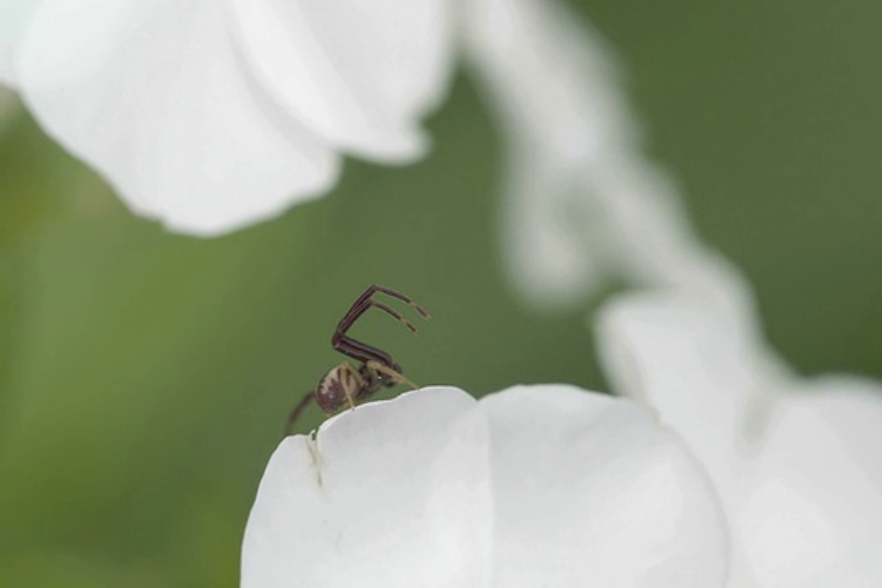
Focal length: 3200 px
### What is the distance between the camera and the spot at pixel x=223, y=331 (inches)? A rough figure will do.
The camera is 7 inches from the spot at pixel x=223, y=331.

### What is the distance between the camera and the spider near x=367, y=356 (inches)? A rough figure will do.
The camera is 5 inches from the spider near x=367, y=356.

### What is the distance between the camera and the white petal near x=693, y=372 (inches)? A rough figure will do.
The camera is 6 inches from the white petal near x=693, y=372.

### What is the distance between the camera and the spot at pixel x=492, y=475 (inches)? A rough figure will do.
The camera is 5 inches from the spot at pixel x=492, y=475.

### What is the distance between the camera and the spot at pixel x=279, y=273 (inches)? A rough figure will do.
The camera is 7 inches from the spot at pixel x=279, y=273.

